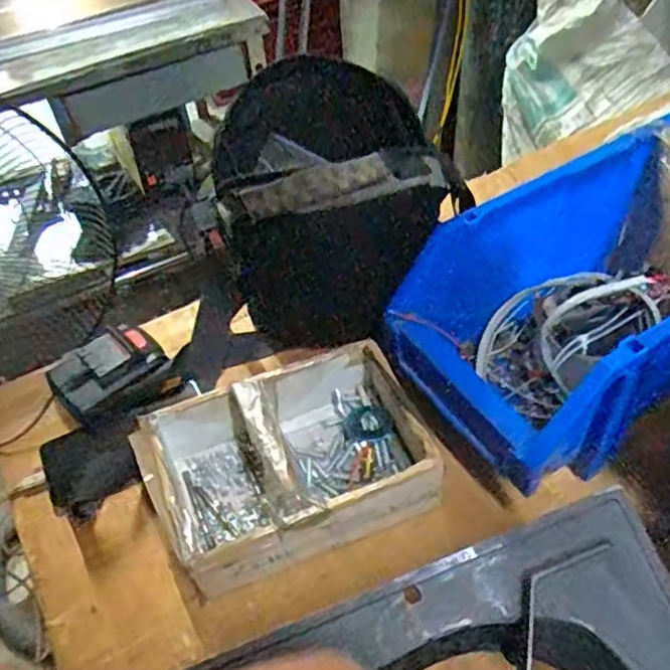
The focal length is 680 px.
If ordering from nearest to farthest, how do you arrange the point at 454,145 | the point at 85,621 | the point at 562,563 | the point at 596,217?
the point at 562,563
the point at 85,621
the point at 596,217
the point at 454,145

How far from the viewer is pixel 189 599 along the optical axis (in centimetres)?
56.1

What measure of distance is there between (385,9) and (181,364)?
1.396 m

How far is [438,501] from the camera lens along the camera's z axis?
1.923ft

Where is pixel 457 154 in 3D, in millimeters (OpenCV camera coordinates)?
(315, -466, 1761)

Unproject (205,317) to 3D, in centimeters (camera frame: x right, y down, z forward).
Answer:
(-13.6, -1.9, 71.9)

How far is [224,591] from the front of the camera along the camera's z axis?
55.5 cm

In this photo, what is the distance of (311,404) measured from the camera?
66.9 cm

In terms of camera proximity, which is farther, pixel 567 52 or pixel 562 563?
pixel 567 52

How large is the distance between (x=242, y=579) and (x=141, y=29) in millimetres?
1198

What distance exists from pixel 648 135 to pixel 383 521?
436mm

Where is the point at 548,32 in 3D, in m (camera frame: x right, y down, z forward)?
(0.409, -0.578, 1.305)

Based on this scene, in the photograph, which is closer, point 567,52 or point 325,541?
point 325,541

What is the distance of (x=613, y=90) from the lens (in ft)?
4.217

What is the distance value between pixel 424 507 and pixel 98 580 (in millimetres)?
283

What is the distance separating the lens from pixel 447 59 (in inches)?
64.50

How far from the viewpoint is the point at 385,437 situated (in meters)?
0.623

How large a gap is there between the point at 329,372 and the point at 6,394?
0.348 metres

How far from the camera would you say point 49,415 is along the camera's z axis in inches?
26.42

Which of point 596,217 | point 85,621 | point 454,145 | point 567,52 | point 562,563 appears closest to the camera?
point 562,563

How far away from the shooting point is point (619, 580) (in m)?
0.411

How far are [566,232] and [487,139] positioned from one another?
111.5 cm

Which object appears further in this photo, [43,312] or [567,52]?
[43,312]
